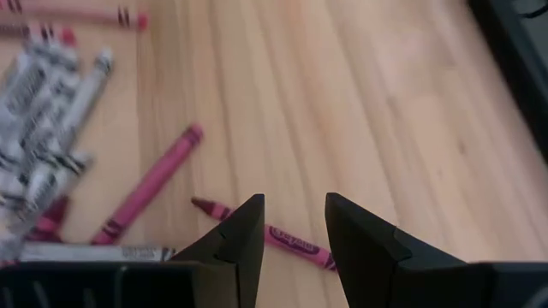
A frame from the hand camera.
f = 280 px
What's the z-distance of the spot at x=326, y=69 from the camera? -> 7.7 in
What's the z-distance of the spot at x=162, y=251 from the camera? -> 5.3 in
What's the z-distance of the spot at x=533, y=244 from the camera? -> 7.0 in
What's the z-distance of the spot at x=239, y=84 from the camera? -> 7.1 in
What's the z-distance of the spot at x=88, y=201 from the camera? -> 5.6 in
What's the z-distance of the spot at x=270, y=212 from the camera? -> 6.2 in
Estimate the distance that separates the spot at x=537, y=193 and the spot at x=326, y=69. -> 6.7 in
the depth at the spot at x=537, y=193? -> 7.6 in
